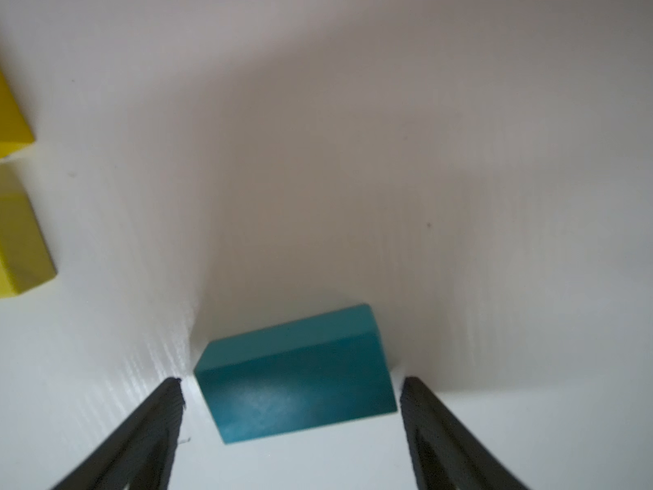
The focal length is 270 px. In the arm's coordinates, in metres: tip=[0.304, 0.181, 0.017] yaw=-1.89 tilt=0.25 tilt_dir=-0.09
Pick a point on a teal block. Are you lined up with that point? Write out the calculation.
Teal block: pixel (295, 374)
Going straight down, the gripper lands at: (287, 399)
Gap right in the picture: about 0.003 m
Gap up in the picture: about 0.015 m
Picture right, in the arm's axes = (cos(yaw), sin(yaw)) = (cos(-1.89), sin(-1.89)) = (-0.314, -0.949)
Picture up, in the arm's axes = (-sin(yaw), cos(yaw)) = (0.949, -0.314)
Move = gap right * picture right + gap up * picture up = 0.003 * (-0.314, -0.949) + 0.015 * (0.949, -0.314) = (0.013, -0.008) m
New position = tip + move = (0.304, 0.181) + (0.013, -0.008) = (0.317, 0.173) m
Distance to move = sqrt(0.013^2 + (-0.008)^2) = 0.015 m
Lined up (within 0.02 m)? 0.015 < 0.02, so yes
